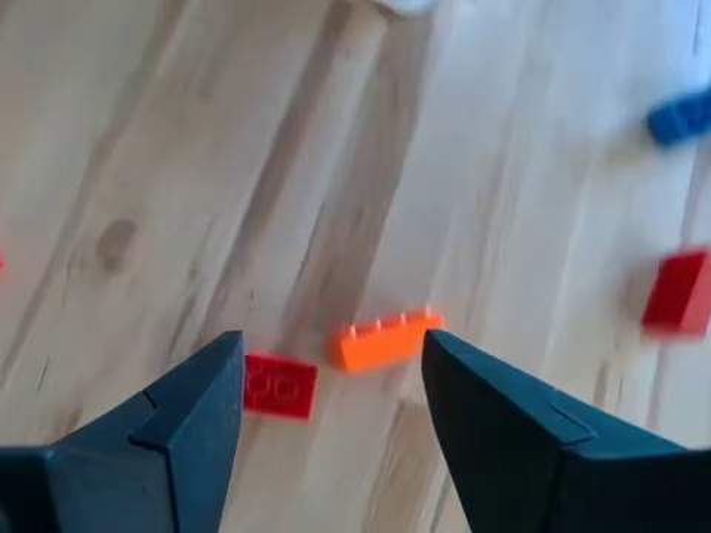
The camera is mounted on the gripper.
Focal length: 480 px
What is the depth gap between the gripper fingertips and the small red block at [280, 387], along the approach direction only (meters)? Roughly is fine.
~0.14m
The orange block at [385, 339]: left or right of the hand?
right
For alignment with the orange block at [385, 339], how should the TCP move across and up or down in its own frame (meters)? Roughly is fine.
0.04m right; 0.08m down
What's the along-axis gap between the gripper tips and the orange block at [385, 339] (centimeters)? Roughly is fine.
~15cm
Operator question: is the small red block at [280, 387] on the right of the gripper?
no
